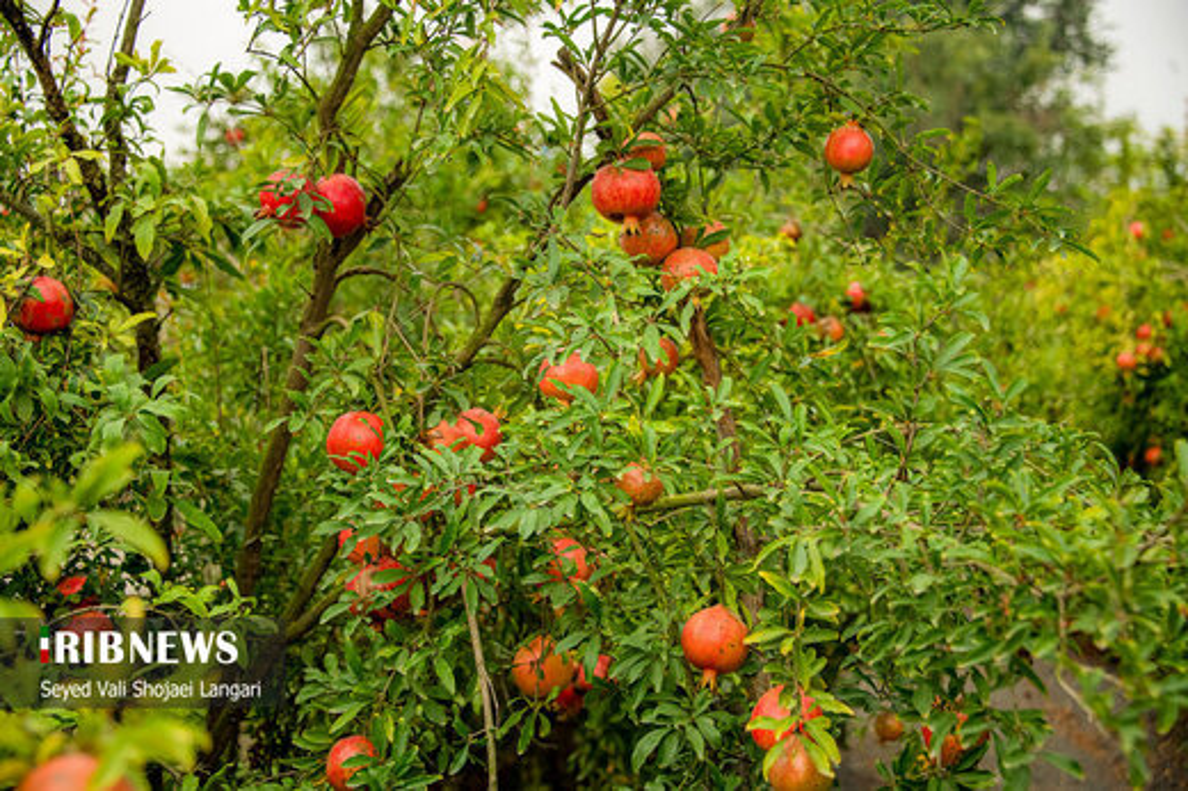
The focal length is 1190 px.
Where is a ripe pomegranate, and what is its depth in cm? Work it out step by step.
Pixel: (713, 643)
Edges: (713, 606), (716, 684)
Size in the image = sqrt((716 - 713)^2 + (684 - 606)^2) = 78 px
Physical size: about 9.7 cm
Depth = focal length * physical size / size in the image = 1190 * 9.7 / 78 = 148.0 cm
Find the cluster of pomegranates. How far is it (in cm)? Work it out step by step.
Pixel: (323, 200)
Edges: (261, 193), (366, 209)
Size in the image = sqrt((366 - 261)^2 + (209 - 193)^2) = 106 px
Physical size: about 15.8 cm
Depth = focal length * physical size / size in the image = 1190 * 15.8 / 106 = 177.4 cm
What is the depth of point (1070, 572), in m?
1.209
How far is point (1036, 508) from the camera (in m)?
1.284
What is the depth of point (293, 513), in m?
2.371
